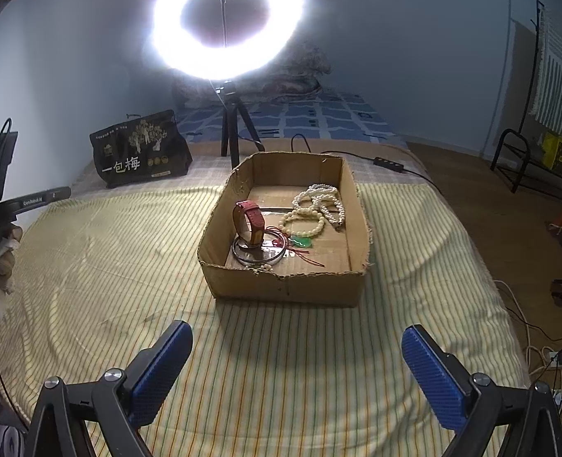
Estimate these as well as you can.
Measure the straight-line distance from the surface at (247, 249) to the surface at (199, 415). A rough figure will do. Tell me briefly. The distance separating the surface at (247, 249) and the surface at (199, 415) is roughly 207 mm.
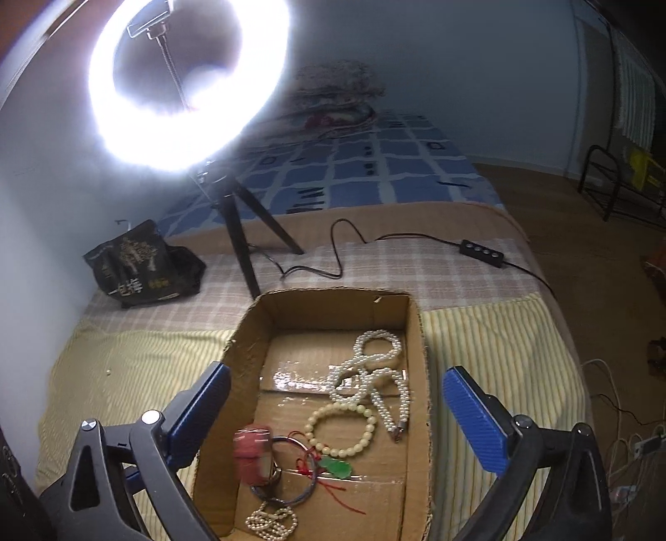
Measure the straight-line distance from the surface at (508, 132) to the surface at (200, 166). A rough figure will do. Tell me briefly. The distance separating the surface at (508, 132) and the surface at (200, 166) is roughly 1698 mm.
